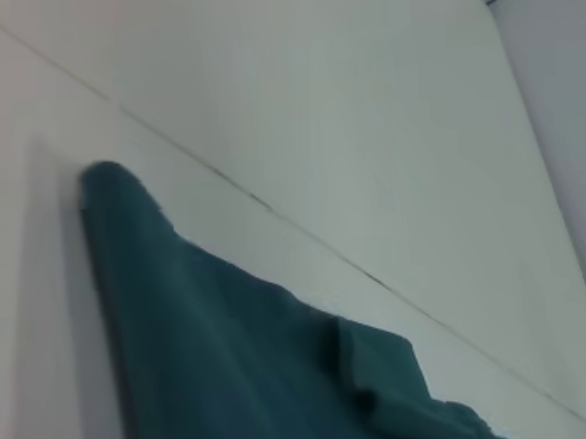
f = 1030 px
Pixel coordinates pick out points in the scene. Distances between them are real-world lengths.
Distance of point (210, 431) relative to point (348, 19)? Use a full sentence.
Measured in 3D, the distance from point (348, 19) to point (210, 431) is 47.5 centimeters.
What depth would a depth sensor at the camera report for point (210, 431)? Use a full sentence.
The depth at point (210, 431) is 34.1 centimeters.
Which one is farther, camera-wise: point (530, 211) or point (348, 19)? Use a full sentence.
Of the pair point (530, 211) and point (348, 19), the one farther out is point (530, 211).
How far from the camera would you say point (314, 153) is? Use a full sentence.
Relative to the camera, point (314, 153) sits at a depth of 59.4 centimeters.
